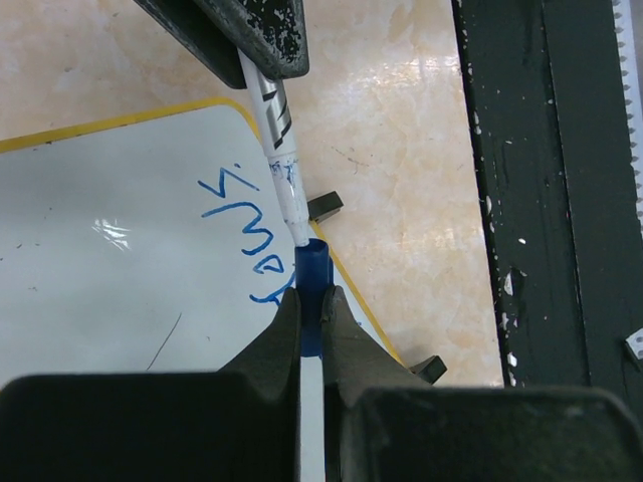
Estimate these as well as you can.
From the viewpoint of this photo, pixel (44, 35) is 33.1 cm away.
As for pixel (599, 267) and pixel (239, 417), the farther away is pixel (599, 267).
Pixel (415, 25) sits 33.6 cm from the camera.
Looking through the camera, pixel (34, 293) is about 18.4 cm away.
Taking depth into account, pixel (34, 293) and pixel (44, 35) are 25.1 cm apart.
In the real scene, pixel (599, 267) and pixel (415, 25) are separated by 23.8 cm, point to point.
Of pixel (264, 360) and pixel (514, 114), the shallower in depth is pixel (264, 360).
